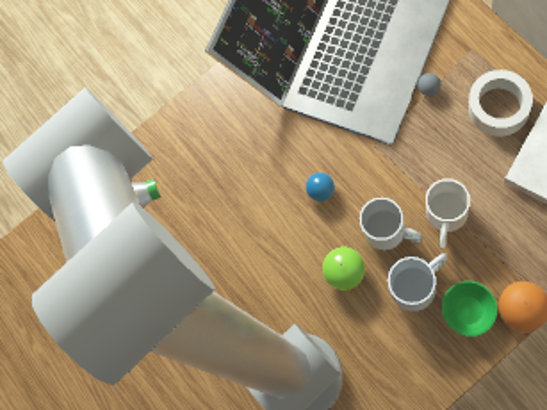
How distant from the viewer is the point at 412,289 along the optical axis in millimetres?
1381

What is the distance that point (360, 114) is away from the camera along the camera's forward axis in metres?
1.462

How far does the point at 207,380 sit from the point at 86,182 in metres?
0.717

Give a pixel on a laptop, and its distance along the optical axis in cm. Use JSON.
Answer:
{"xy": [328, 29], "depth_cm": 151.4}

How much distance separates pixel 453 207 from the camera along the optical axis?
4.586ft

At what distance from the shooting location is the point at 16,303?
4.979 feet

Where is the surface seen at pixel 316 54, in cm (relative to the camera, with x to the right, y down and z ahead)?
(8.2, -28.6, 150.7)

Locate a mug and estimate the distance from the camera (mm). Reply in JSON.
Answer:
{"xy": [414, 282], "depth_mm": 1383}

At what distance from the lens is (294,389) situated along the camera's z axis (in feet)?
3.899

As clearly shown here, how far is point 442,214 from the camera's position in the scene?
4.588 feet

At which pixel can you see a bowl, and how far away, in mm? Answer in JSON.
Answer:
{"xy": [469, 309], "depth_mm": 1355}

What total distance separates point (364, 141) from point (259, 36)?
271 mm

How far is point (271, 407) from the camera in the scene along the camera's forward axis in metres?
1.226

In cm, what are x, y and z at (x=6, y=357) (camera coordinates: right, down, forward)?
(-47.8, 27.0, 149.7)

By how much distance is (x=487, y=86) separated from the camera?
1414 millimetres
